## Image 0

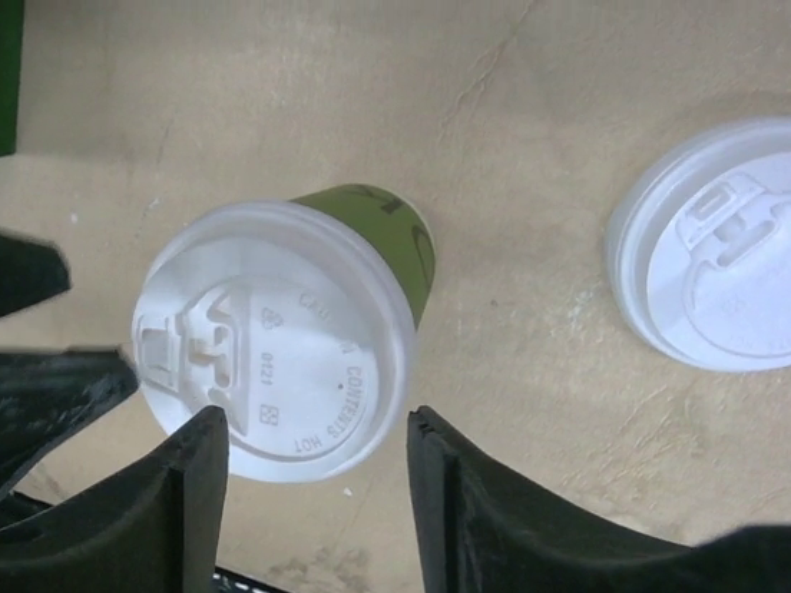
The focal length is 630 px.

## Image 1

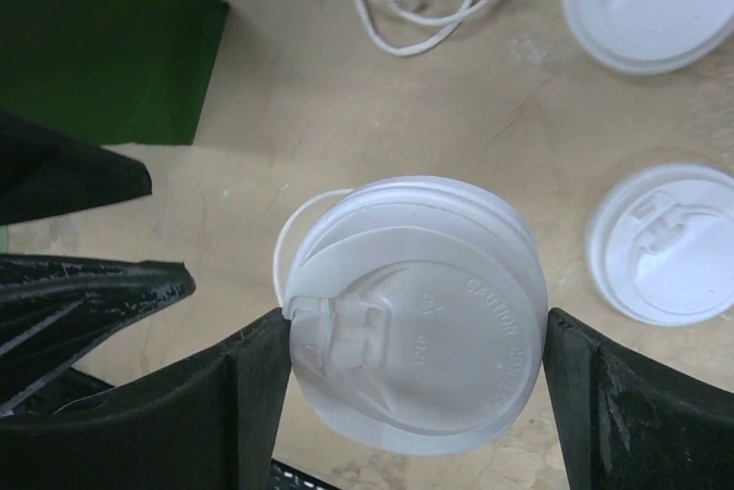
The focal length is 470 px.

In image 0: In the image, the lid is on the right.
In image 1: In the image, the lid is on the right.
